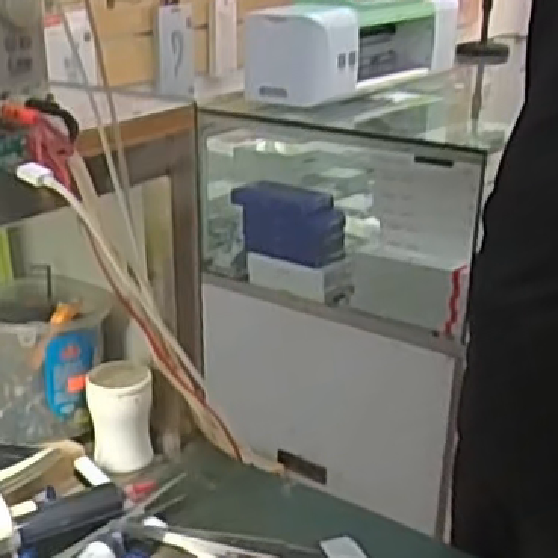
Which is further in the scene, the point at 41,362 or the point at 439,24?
the point at 439,24

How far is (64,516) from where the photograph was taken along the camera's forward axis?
25.90 inches

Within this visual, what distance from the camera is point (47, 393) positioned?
0.741 meters

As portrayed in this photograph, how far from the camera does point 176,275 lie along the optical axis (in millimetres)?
709

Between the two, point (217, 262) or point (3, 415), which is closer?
point (3, 415)

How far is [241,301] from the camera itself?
1540mm

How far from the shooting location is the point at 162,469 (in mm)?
744

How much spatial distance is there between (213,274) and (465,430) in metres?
0.907

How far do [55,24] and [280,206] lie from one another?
650 mm

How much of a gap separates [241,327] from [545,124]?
102.7cm

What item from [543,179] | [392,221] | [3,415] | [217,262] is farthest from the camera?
[217,262]

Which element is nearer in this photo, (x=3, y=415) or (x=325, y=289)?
(x=3, y=415)

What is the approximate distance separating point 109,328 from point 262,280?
2.328 ft

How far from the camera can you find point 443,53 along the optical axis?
1.648 m

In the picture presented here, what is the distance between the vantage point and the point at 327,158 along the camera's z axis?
78.38 inches

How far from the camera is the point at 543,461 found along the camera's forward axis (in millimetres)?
603

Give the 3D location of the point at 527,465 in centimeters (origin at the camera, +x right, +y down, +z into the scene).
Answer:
(17.0, 12.8, 62.0)

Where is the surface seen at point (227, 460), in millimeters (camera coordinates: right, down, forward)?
(-44, 155, 755)

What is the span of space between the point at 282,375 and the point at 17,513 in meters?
0.945

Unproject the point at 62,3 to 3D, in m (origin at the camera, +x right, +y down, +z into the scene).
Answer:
(-0.416, -0.527, 1.740)

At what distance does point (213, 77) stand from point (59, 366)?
5.199 ft

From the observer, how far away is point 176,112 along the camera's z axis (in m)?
0.669

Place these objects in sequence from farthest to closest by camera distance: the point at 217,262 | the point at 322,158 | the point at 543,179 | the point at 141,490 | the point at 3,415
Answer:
1. the point at 322,158
2. the point at 217,262
3. the point at 3,415
4. the point at 141,490
5. the point at 543,179
